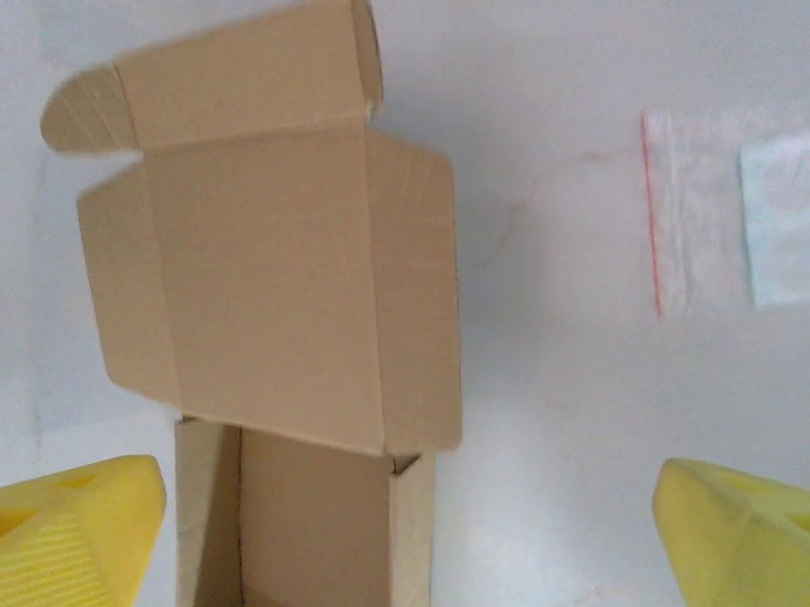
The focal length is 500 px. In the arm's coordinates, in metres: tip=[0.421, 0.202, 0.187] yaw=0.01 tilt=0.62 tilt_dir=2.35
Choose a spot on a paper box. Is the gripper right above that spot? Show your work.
Paper box: pixel (271, 259)
Going straight down, the gripper lands at: (560, 361)
Error right in the image ≈ -0.126 m
Error up in the image ≈ 0.048 m
Image right, in the arm's axes = (cos(yaw), sin(yaw)) = (cos(0.01), sin(0.01)) = (1.000, 0.010)
Image up, in the arm's axes = (-sin(yaw), cos(yaw)) = (-0.010, 1.000)
Move = error right * image right + error up * image up = -0.126 * (1.000, 0.010) + 0.048 * (-0.010, 1.000) = (-0.126, 0.047) m
Goal = tip + move = (0.421, 0.202) + (-0.126, 0.047) = (0.295, 0.249) m
Distance to move = sqrt((-0.126)^2 + 0.047^2) = 0.134 m
Lined up (within 0.02 m)? 0.134 >= 0.02, so no
